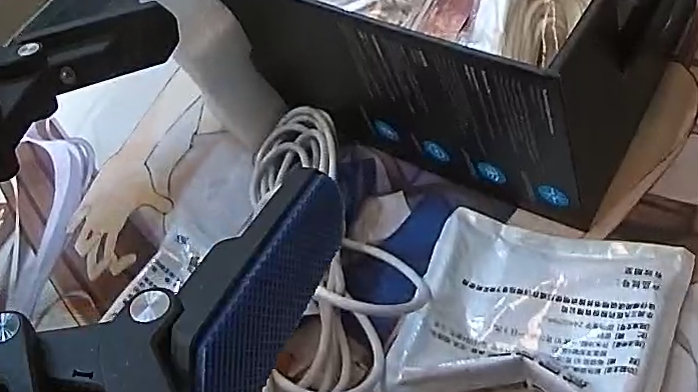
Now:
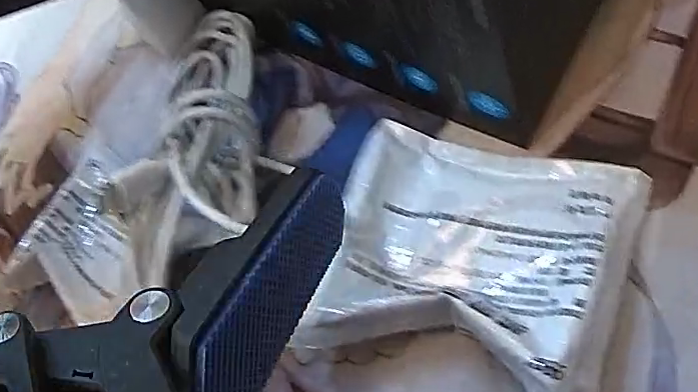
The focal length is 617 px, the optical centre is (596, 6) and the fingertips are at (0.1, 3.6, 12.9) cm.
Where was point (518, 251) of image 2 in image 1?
[580, 319]
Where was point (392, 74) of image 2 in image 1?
[466, 168]
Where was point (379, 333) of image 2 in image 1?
[457, 390]
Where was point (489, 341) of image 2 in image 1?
out of view
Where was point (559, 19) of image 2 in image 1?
[614, 121]
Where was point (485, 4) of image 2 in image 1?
[554, 116]
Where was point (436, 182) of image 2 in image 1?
[507, 262]
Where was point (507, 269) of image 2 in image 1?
[571, 335]
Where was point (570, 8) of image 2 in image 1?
[623, 110]
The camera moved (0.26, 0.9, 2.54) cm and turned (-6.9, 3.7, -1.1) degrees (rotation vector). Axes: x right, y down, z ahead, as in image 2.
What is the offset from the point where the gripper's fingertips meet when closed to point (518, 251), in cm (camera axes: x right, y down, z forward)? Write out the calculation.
In image 1: (580, 319)
Lens distortion: too large to triangulate
Estimated depth ≈ 13.9 cm
Right of the camera ≈ -1.9 cm
Down from the camera ≈ 5.9 cm
From the fingertips = (right, down, depth) - fingertips = (-1.9, 5.9, 13.9) - (0.1, 3.6, 12.9) = (-2.0, 2.3, 1.0) cm
Between the fingers? no
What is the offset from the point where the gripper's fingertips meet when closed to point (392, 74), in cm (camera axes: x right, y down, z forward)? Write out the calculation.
In image 1: (466, 168)
Lens distortion: too large to triangulate
Estimated depth ≈ 16.7 cm
Right of the camera ≈ -5.8 cm
Down from the camera ≈ 1.9 cm
From the fingertips = (right, down, depth) - fingertips = (-5.8, 1.9, 16.7) - (0.1, 3.6, 12.9) = (-5.9, -1.7, 3.8) cm
Between the fingers? no
